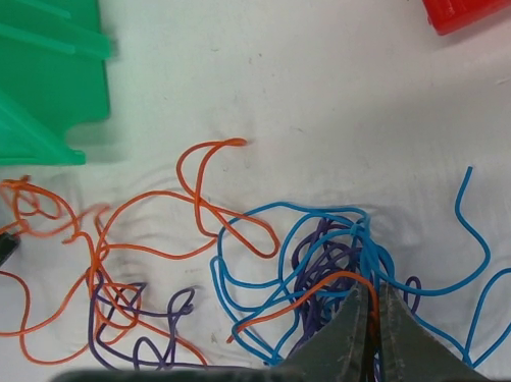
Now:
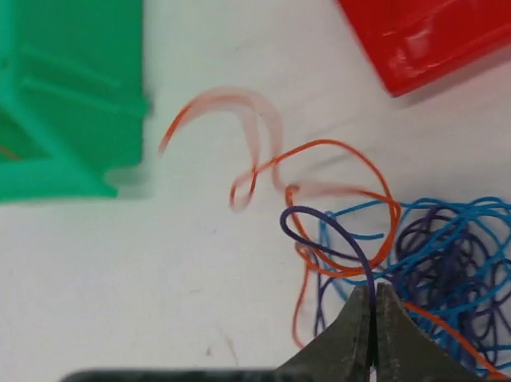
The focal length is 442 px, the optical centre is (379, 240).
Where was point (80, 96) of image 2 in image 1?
[20, 33]
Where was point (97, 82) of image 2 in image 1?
[41, 13]
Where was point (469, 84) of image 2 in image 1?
out of view
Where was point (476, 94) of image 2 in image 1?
out of view
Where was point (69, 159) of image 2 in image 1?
[18, 118]
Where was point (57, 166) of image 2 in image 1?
[3, 126]
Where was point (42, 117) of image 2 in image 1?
out of view
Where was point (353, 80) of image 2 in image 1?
[375, 12]
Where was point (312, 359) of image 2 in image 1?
on the gripper
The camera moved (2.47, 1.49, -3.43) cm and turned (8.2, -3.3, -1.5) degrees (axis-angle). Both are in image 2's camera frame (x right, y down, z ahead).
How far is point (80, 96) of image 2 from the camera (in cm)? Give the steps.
Same point in image 1: (20, 33)
Lens distortion: small
Corrected for the turn = (20, 33) rotated by (-8.2, 3.3, 1.5) degrees = (82, 105)
Disparity in y = 105 - 96 = 9 px, too small to triangulate
Estimated depth ≈ 22.3 cm
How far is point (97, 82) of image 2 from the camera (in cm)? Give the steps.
Same point in image 1: (41, 13)
Lens distortion: small
Corrected for the turn = (41, 13) rotated by (-8.2, 3.3, 1.5) degrees = (102, 88)
Disparity in y = 88 - 82 = 6 px, too small to triangulate
Estimated depth ≈ 23.5 cm
